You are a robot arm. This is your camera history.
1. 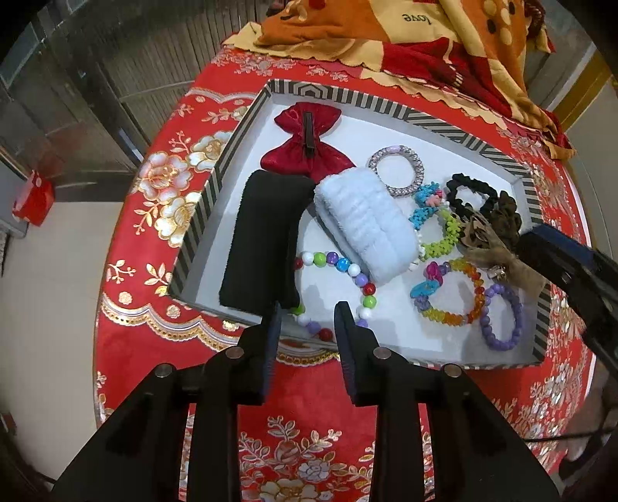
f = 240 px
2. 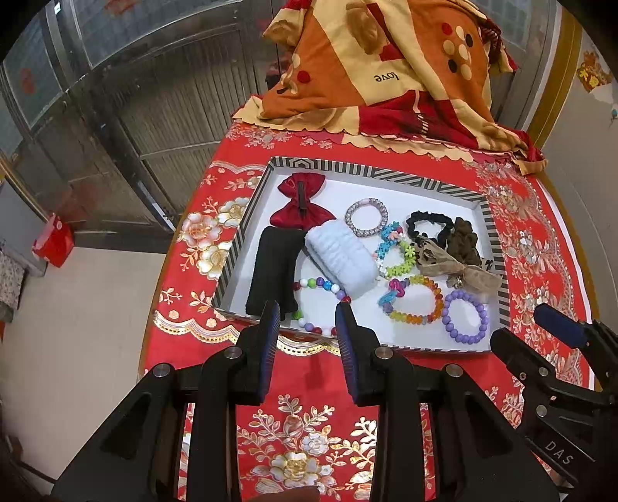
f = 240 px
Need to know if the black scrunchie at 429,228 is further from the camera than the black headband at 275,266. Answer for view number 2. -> Yes.
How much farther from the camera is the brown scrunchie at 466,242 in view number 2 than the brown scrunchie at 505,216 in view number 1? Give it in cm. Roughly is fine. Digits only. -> 8
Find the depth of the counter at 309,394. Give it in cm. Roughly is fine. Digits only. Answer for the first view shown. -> 15
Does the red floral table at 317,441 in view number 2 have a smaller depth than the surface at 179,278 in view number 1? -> No.
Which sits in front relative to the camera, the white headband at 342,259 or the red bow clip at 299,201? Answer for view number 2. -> white headband
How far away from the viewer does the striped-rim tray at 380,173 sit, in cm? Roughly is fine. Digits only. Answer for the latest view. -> 31
